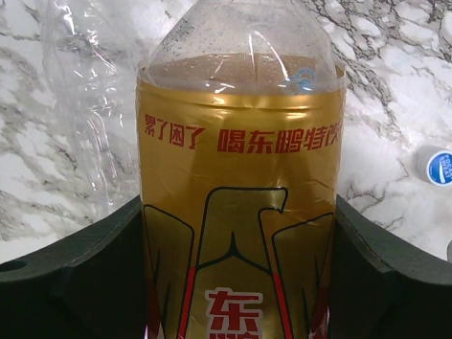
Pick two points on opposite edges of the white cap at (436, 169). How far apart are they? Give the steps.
Actual size ≈ 2.8 cm
Endpoints: (432, 183), (443, 148)
Apparent size = sqrt((443 - 432)^2 + (183 - 148)^2) = 37 px
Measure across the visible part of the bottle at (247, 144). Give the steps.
Actual size ≈ 5.9 cm
Endpoints: (139, 144), (339, 144)
Apparent size = 339 - 139 = 200 px
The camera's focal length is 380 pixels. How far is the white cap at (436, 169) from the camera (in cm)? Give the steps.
Depth = focal length * actual size / apparent size = 380 * 2.8 / 37 = 28.8 cm
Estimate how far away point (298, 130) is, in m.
0.099
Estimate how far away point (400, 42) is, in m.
0.291
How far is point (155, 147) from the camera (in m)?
0.104
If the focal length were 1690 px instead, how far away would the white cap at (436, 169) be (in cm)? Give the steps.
Depth = focal length * actual size / apparent size = 1690 * 2.8 / 37 = 127.9 cm
